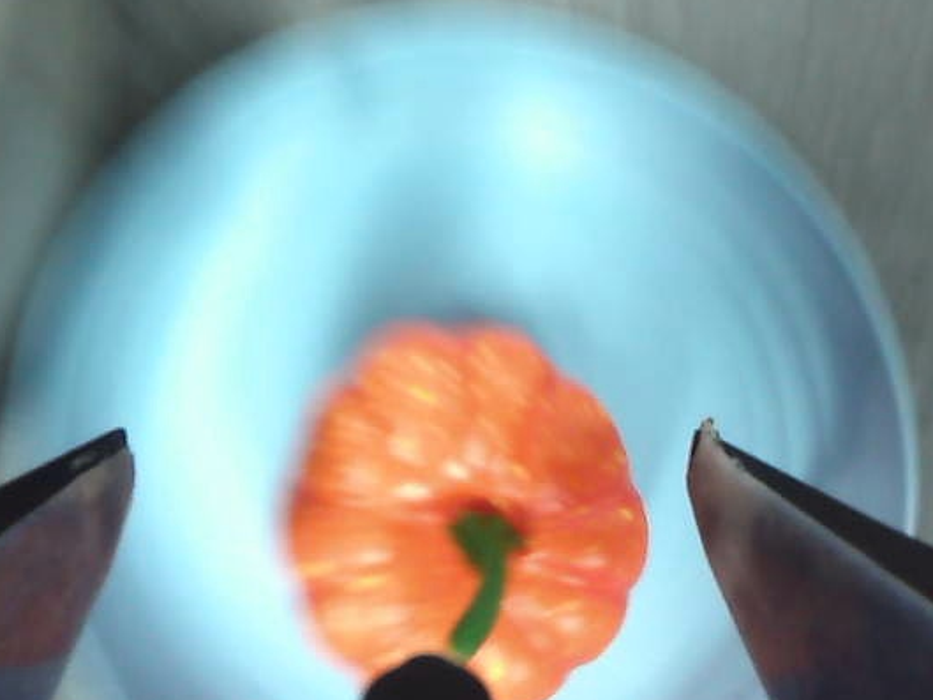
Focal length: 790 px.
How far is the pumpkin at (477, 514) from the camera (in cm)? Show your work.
True size ~ 6.9 cm
Opposite edges: (299, 475), (646, 551)
Size in pixels = sqrt((646 - 299)**2 + (551 - 475)**2) = 355 px
Depth = focal length * true size / size in pixels = 790 * 6.9 / 355 = 15.4 cm
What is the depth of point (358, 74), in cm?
20.0
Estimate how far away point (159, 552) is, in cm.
20.3
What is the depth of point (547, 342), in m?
0.209
